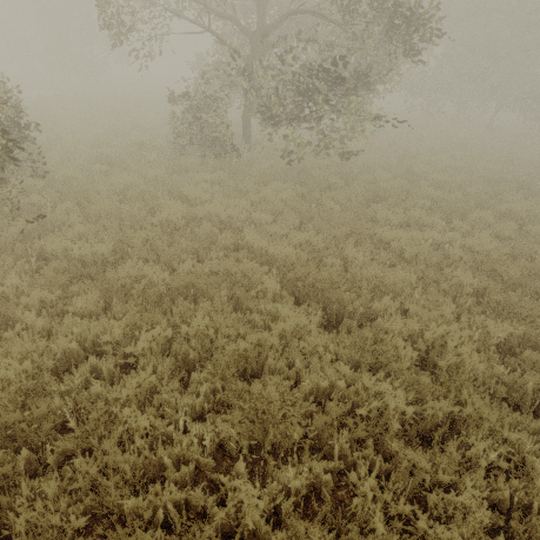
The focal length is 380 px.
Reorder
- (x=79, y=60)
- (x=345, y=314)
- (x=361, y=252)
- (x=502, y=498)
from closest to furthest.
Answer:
1. (x=502, y=498)
2. (x=345, y=314)
3. (x=361, y=252)
4. (x=79, y=60)

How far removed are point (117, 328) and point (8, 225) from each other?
14.3 ft

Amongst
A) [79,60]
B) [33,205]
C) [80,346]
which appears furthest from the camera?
[79,60]

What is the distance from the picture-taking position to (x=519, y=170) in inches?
664

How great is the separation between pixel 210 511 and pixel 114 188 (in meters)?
8.81

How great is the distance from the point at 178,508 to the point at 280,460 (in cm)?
101

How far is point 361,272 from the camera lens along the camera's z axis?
6544 millimetres

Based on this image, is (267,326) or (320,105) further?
(320,105)

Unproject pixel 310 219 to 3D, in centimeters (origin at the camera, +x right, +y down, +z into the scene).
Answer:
(102, -130, 979)

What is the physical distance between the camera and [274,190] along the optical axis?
10.7 m

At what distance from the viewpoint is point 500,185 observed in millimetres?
12435

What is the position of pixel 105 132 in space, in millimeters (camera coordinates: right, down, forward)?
(-6917, -5758, 15604)

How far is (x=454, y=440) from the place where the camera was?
396cm

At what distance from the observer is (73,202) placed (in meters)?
8.33

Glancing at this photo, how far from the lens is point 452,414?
4093 millimetres

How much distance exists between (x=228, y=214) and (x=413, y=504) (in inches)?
250

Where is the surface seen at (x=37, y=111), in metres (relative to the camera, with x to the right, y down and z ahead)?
(-12.72, -8.65, 20.18)

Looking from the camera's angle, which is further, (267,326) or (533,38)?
(533,38)

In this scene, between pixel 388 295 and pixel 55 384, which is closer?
pixel 55 384

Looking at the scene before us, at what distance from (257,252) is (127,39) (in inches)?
342
